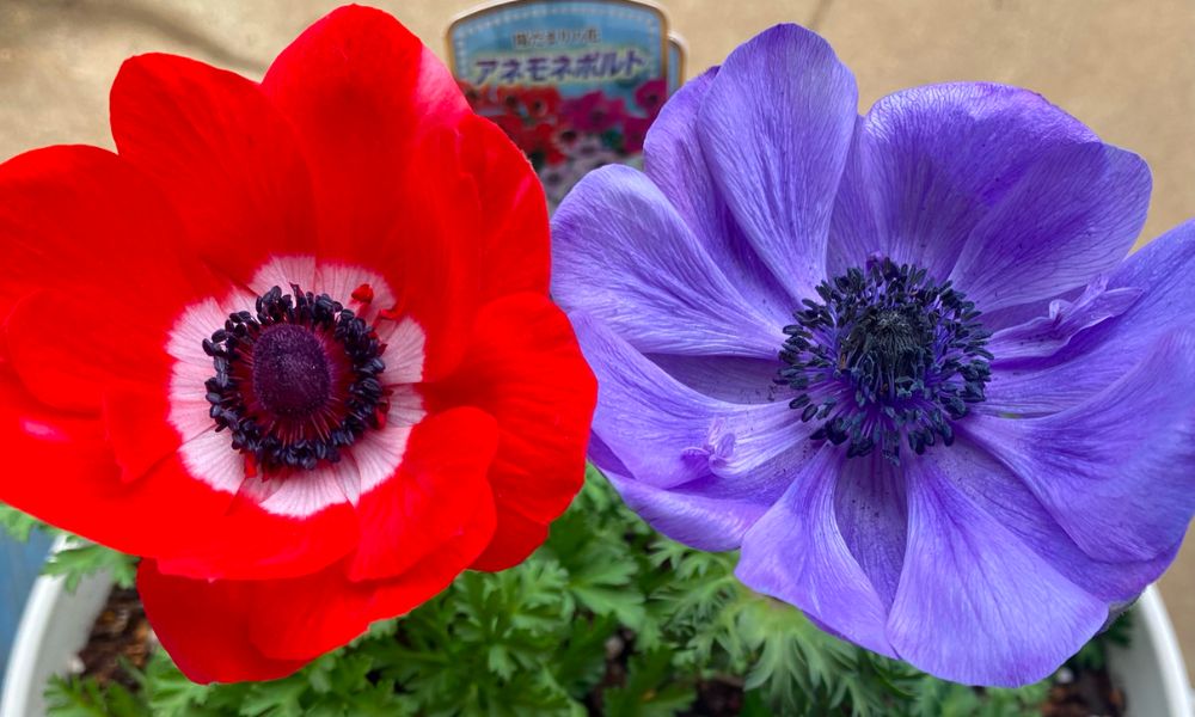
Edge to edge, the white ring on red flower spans 3.1 centimeters.
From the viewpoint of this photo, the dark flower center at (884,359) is 22.1 centimeters away.
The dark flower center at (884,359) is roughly 2.6 centimeters across.
